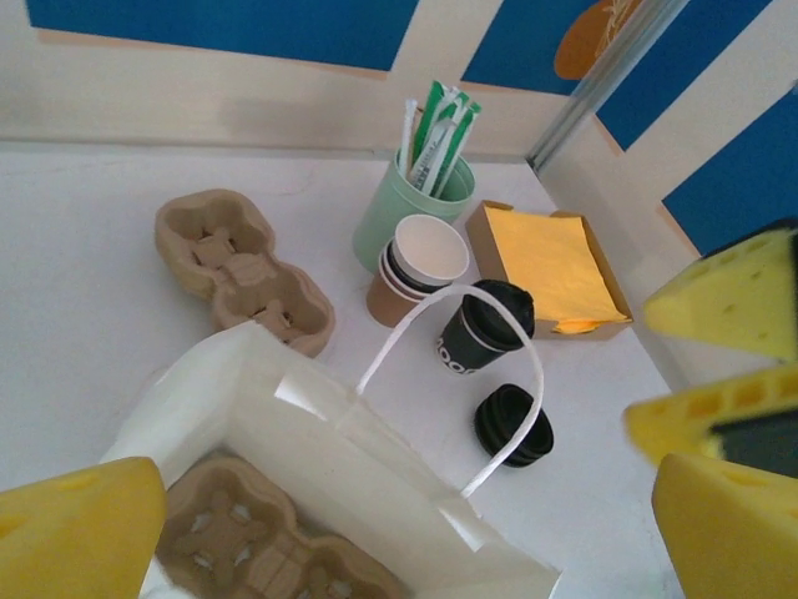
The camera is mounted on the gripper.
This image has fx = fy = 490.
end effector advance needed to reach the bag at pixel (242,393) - 20.1 cm
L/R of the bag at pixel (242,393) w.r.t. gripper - left
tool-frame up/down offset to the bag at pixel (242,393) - 12.9 cm down
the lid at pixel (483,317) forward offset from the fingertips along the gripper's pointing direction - 39.5 cm
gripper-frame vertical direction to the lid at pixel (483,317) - down
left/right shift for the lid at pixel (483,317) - 8.4 cm right
